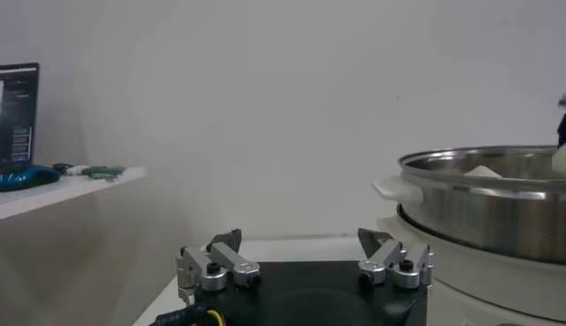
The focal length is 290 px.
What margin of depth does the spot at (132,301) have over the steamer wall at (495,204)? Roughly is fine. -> Seen from the camera, the spot at (132,301) lies further off than the steamer wall at (495,204) by about 22 inches.
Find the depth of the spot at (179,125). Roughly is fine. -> By my estimate, the spot at (179,125) is 28 inches from the camera.
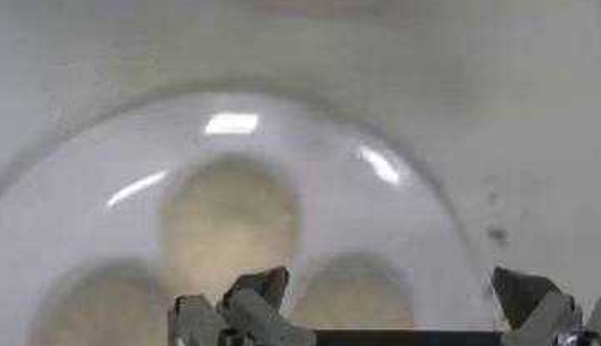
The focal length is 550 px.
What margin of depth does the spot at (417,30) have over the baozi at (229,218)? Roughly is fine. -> Seen from the camera, the spot at (417,30) lies further off than the baozi at (229,218) by about 3 inches.
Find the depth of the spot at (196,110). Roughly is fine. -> By my estimate, the spot at (196,110) is 14 inches from the camera.
